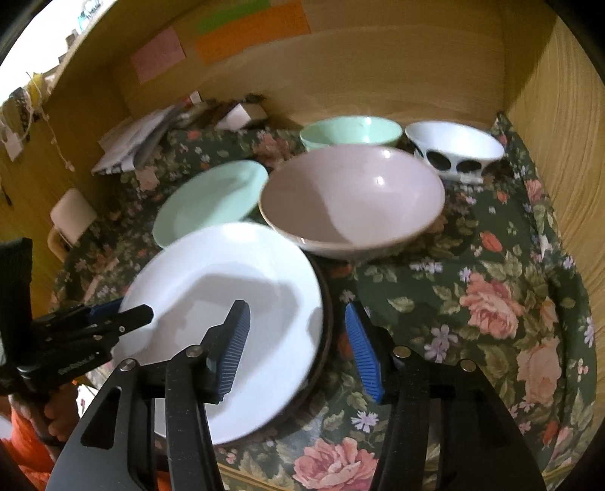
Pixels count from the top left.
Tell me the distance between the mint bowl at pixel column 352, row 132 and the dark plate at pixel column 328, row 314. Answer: about 311 mm
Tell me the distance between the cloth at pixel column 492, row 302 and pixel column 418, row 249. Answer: about 83 mm
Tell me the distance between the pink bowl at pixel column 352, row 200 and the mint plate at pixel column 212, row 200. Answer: about 205 mm
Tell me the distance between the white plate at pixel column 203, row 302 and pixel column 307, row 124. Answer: about 342 mm
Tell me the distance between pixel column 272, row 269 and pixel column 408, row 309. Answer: about 112 mm
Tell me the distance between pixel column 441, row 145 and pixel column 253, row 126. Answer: about 302 mm
